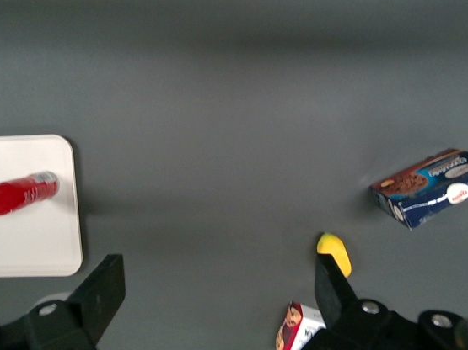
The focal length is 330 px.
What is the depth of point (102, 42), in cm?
57.2
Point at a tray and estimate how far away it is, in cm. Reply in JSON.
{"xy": [25, 241], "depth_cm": 61.3}
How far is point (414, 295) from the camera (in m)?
0.595
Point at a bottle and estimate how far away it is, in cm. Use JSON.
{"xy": [9, 195], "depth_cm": 49.0}
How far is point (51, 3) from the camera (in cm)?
56.9
